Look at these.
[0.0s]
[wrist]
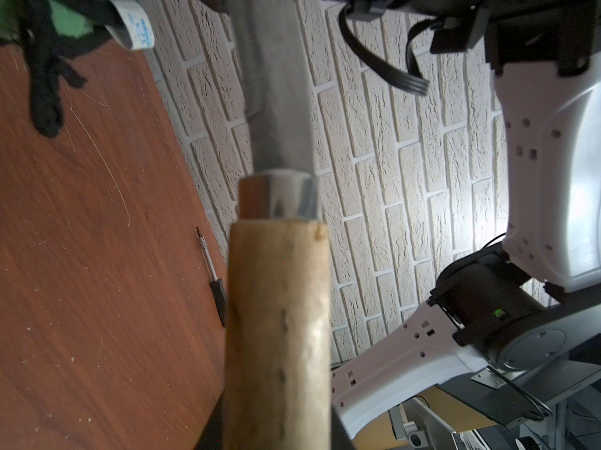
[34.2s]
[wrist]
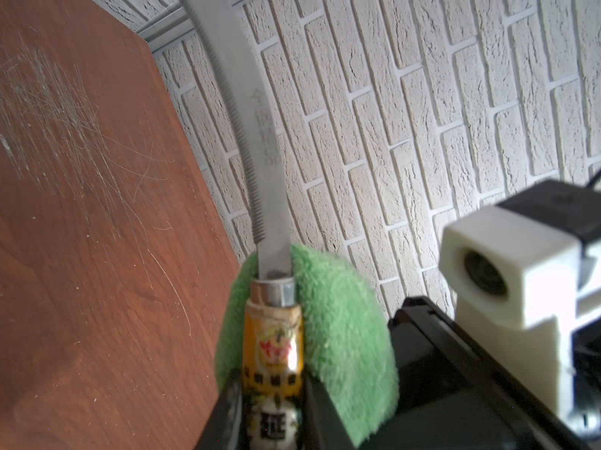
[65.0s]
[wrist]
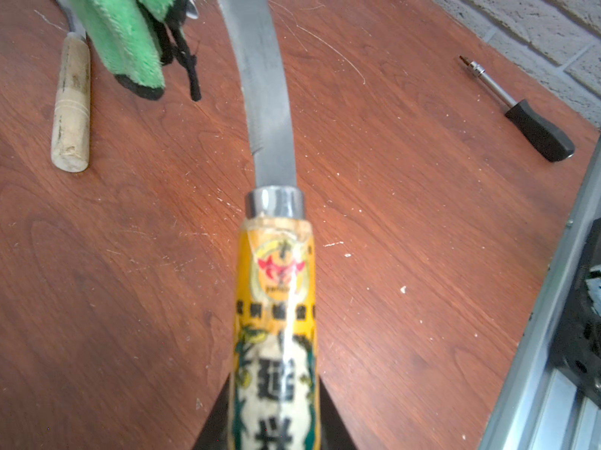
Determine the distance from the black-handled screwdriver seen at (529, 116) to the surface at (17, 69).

They're about 22.1 inches apart.

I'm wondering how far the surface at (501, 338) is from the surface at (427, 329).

Roughly 2.8 inches.

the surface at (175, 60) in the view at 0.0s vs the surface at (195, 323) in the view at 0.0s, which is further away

That's the surface at (175, 60) in the view at 0.0s.

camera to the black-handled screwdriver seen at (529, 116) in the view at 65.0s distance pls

It's roughly 13.9 inches from the lens.

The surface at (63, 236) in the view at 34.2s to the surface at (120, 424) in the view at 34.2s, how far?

Roughly 5.9 inches in a straight line.

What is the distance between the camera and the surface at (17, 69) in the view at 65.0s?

8.3 inches, roughly.

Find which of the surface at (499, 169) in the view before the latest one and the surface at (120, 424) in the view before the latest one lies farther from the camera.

The surface at (499, 169) in the view before the latest one is further away.

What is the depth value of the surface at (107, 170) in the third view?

Looks like 7.8 inches.

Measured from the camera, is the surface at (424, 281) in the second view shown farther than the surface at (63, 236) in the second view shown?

yep

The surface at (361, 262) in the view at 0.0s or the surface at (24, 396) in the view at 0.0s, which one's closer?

The surface at (24, 396) in the view at 0.0s is the nearer one.

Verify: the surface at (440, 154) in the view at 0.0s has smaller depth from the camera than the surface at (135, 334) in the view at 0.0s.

nope

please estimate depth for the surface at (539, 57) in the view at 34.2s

It's about 19.4 inches away.

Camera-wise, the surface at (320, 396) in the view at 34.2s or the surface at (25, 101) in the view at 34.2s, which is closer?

It looks like the surface at (320, 396) in the view at 34.2s is nearer.

